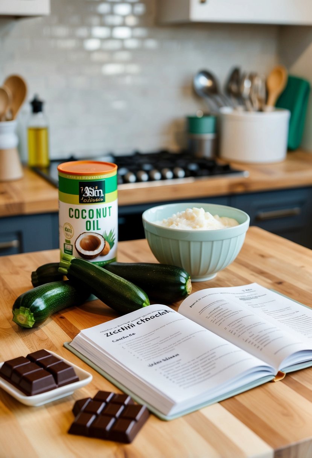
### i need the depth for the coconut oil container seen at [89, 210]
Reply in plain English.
Depth: 4.4 feet.

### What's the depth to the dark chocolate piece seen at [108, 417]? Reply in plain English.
Looks like 3.4 feet.

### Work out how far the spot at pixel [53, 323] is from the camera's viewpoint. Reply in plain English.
It's roughly 4.2 feet from the lens.

